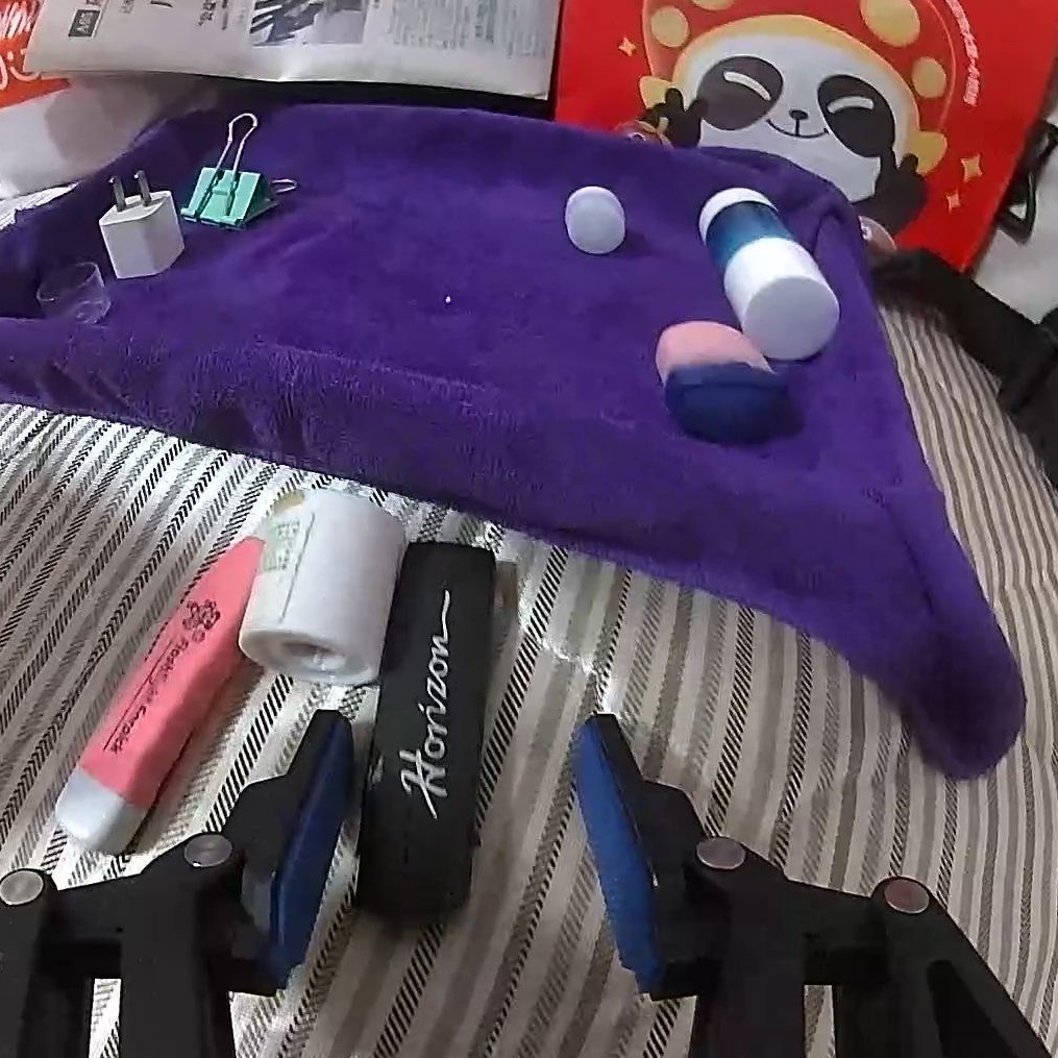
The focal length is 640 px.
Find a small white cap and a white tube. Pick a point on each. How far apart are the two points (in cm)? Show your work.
Small white cap: at (595, 220), depth ≈ 21.7 cm
White tube: at (327, 588), depth ≈ 11.6 cm
Gap in the image plane ≈ 15.6 cm
Depth gap = 21.7 − 11.6 = 10.1 cm
Total distance = √(gap in the image plane² + depth gap²) = √(15.6² + 10.1²) = 18.6 cm
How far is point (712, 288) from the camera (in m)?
0.217
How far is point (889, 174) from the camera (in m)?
0.207
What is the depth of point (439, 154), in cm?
25.8
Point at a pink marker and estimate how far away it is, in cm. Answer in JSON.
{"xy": [171, 692], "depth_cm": 11.8}
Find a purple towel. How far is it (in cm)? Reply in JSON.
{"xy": [432, 306], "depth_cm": 20.2}
